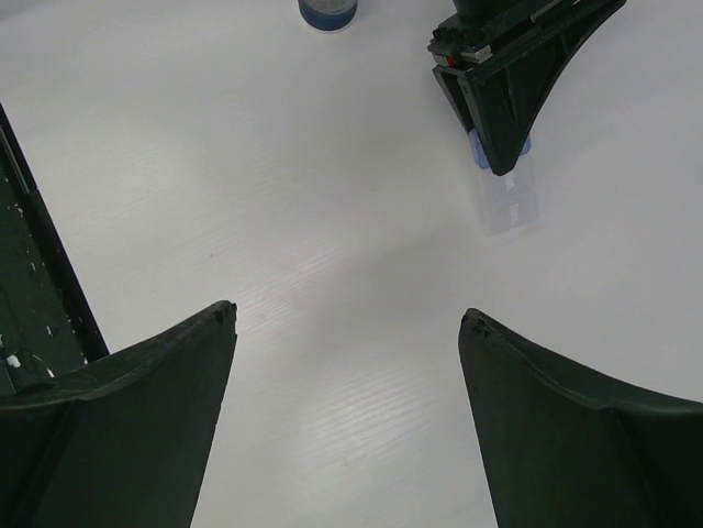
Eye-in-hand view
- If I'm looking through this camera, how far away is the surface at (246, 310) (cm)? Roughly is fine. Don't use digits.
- thirty-six centimetres
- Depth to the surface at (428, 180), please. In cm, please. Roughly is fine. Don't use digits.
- thirty-six centimetres
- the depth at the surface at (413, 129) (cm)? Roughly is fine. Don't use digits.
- thirty-seven centimetres
